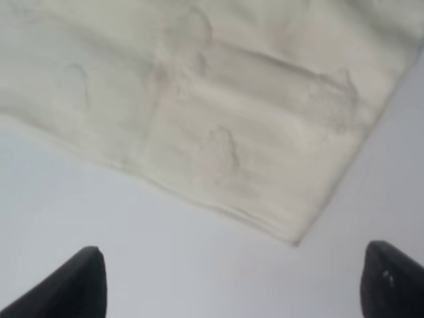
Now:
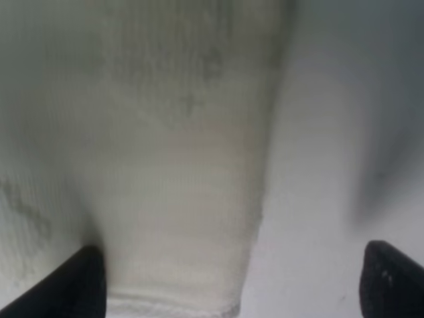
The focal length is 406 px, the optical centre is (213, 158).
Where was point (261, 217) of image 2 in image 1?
[321, 209]
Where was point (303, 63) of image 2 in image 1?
[371, 149]
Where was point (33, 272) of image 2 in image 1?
[204, 191]
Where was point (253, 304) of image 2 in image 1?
[293, 254]
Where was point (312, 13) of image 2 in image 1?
[383, 132]
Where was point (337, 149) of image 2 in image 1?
[368, 192]
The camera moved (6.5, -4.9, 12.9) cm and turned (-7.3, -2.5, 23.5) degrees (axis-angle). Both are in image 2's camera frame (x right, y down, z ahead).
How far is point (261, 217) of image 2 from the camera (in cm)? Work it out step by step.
Match in image 1: (321, 209)
Lens distortion: small
Without the rotation = (321, 209) rotated by (7.3, 2.5, -23.5) degrees = (341, 107)
Parallax in y = 107 − 217 = -110 px
Pixels from centre = 107 − 158 = -51 px
Depth = (focal length × move down − pixels from centre × move ahead) ÷ parallax = (406 × (-4.9) − (-51) × 12.9) ÷ (-110) = (-1989.4 − (-657.9)) ÷ (-110) = -1331.5 ÷ (-110) = 12.1 cm
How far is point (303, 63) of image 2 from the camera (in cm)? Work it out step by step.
Match in image 1: (371, 149)
Lens distortion: small
Without the rotation = (371, 149) rotated by (7.3, 2.5, -23.5) degrees = (367, 29)
Parallax in x = 367 − 303 = 64 px
Pixels from centre = 367 − 213 = 154 px
Depth = (focal length × move right − pixels from centre × move ahead) ÷ parallax = (406 × 6.5 − 154 × 12.9) ÷ 64 = (2639 − 1986.6) ÷ 64 = 652.4 ÷ 64 = 10.2 cm
